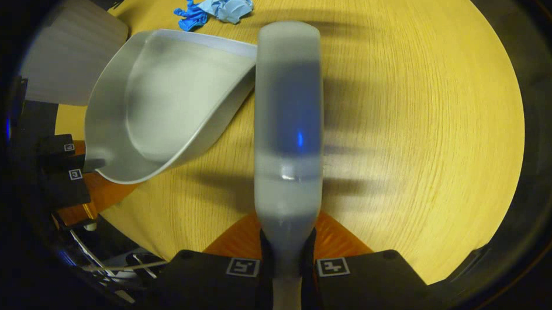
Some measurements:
Q1. I'd like the distance from the camera to the desktop at (423, 97). Give it in centimetres.
A1. Its depth is about 11.7 centimeters.

Q2. Estimate the extra distance from the camera to the spot at pixel (215, 227) compared with the small grey broom at (288, 127). Give it in centimetres.
A2. Roughly 10.2 centimeters.

Q3. What is the distance between the camera and the spot at pixel (299, 150)? Give it in centimetres.
A3. It's 8.2 centimeters away.

Q4. From the camera, how far is the paper balls at (218, 10)? Give it in centimetres.
A4. Looks like 12.4 centimeters.

Q5. Find the depth of the spot at pixel (389, 182). Give it in centimetres.
A5. Estimated at 13.1 centimeters.

Q6. Going by depth from the camera, is the spot at pixel (259, 56) the nearer one relative to the spot at pixel (386, 109)? (Y/N)
A6. Y

